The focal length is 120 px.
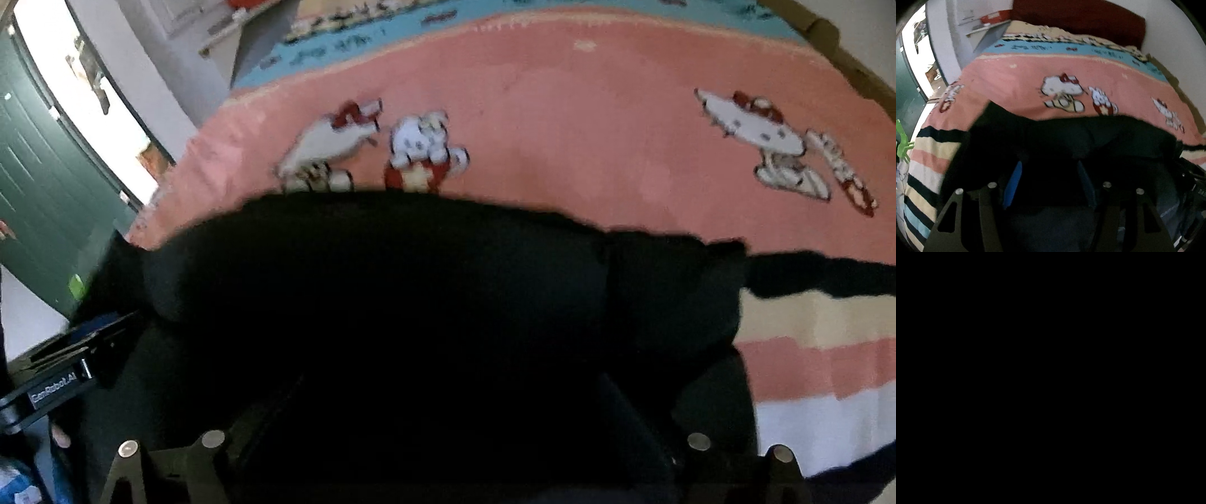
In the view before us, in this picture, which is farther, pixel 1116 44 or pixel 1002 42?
pixel 1116 44

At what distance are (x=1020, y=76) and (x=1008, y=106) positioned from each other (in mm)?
161

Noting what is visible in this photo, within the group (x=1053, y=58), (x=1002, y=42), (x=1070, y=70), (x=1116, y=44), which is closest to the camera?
(x=1070, y=70)

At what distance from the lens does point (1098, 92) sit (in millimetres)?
375

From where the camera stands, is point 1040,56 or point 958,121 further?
point 1040,56

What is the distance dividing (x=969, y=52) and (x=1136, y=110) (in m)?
1.27

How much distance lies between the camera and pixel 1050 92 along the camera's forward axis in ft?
1.13

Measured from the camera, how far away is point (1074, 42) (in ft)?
2.28

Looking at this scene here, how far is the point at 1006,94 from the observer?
1.058ft

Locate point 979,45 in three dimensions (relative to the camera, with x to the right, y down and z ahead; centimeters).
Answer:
(-64.5, -79.1, 76.4)

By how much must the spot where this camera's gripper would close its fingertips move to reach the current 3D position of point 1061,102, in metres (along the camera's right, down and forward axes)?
(0.032, -0.110, 0.185)

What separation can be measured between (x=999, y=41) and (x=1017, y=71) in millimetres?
624

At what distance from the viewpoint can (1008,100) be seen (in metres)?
0.31

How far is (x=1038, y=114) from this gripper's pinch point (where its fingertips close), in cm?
16.9

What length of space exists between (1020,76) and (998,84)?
0.08 m

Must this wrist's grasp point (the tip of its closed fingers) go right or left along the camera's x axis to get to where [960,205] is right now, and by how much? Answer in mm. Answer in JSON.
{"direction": "left", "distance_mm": 51}

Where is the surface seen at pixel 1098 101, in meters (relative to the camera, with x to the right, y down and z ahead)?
(0.157, -0.092, 0.350)

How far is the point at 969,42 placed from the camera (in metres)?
0.66

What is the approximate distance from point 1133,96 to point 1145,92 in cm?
14.5

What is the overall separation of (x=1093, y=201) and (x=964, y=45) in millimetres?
1216

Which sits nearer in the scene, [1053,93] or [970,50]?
[1053,93]

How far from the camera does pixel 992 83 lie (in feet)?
1.17

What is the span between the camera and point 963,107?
0.932ft

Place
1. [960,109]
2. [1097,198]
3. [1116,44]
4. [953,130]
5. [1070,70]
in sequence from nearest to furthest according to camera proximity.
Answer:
[1097,198]
[953,130]
[960,109]
[1070,70]
[1116,44]

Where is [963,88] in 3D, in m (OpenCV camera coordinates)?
(-0.322, -0.157, 0.343)

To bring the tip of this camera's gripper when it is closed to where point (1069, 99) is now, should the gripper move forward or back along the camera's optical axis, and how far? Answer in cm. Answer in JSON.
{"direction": "forward", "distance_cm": 20.1}

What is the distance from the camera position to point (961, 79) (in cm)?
38.9
